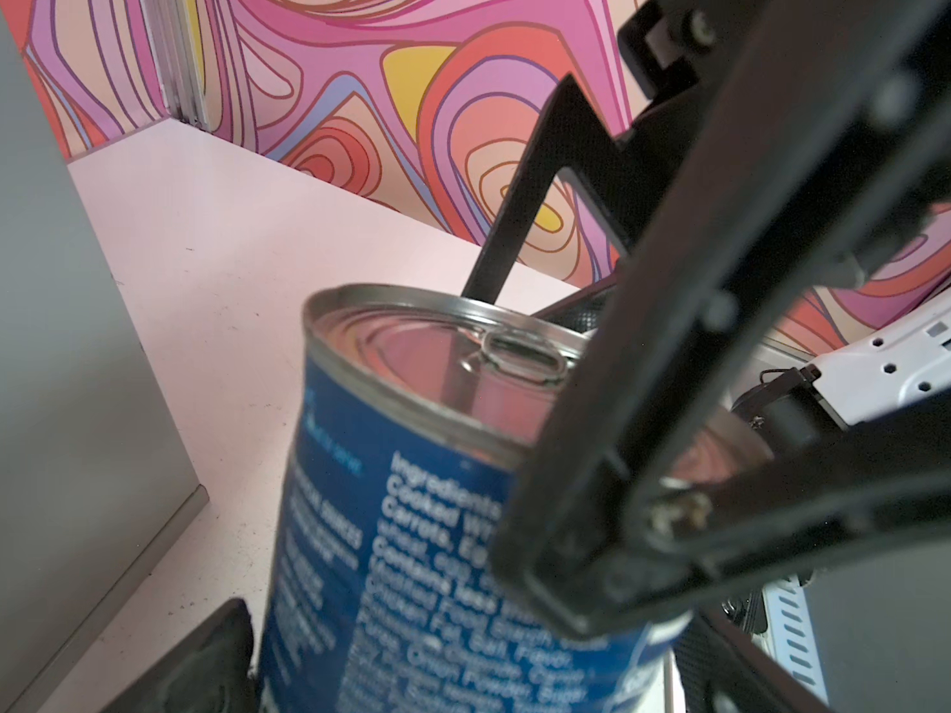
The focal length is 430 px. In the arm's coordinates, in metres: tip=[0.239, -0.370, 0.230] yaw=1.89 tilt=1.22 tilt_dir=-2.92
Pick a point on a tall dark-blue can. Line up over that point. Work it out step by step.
Tall dark-blue can: at (411, 569)
Going straight down, the gripper lands at: (462, 629)
Gap right in the image ~ -0.018 m
Gap up in the image ~ -0.006 m, after correcting for the viewing angle (in raw pixels, the point is above the landing spot)
Image right, in the arm's axes = (cos(yaw), sin(yaw)) = (cos(1.89), sin(1.89)) = (-0.314, 0.949)
Image up, in the arm's axes = (-sin(yaw), cos(yaw)) = (-0.949, -0.314)
Move = gap right * image right + gap up * image up = -0.018 * (-0.314, 0.949) + (-0.006) * (-0.949, -0.314) = (0.011, -0.015) m
Target = tip + move = (0.239, -0.370) + (0.011, -0.015) = (0.250, -0.385) m
Distance to move = sqrt(0.011**2 + (-0.015)**2) = 0.019 m
Already lined up (within 0.02 m)? 0.019 < 0.02, so yes
